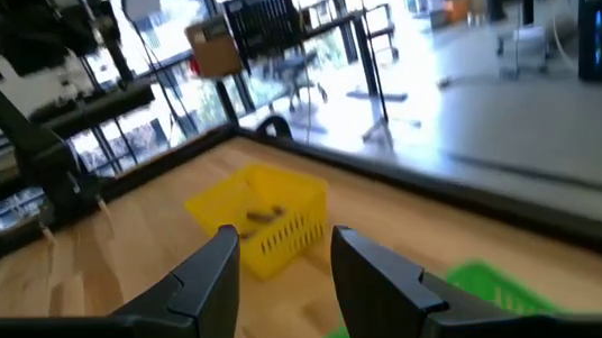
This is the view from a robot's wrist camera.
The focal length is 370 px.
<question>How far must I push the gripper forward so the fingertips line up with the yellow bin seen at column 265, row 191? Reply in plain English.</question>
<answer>Approximately 34.4 cm.</answer>
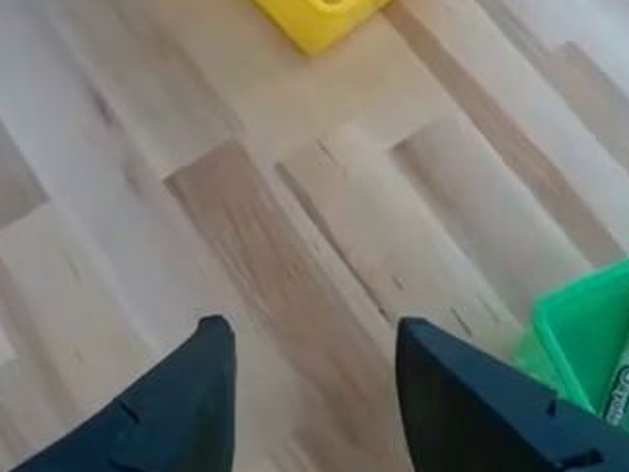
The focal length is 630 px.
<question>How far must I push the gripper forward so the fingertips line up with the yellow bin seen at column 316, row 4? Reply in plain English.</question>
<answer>Approximately 16.1 cm.</answer>
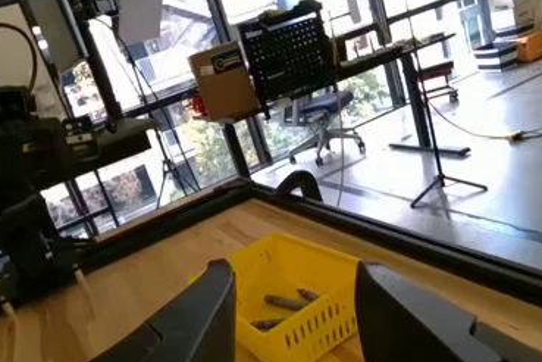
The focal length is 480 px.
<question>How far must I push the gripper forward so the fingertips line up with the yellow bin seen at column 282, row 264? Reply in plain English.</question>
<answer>Approximately 35.4 cm.</answer>
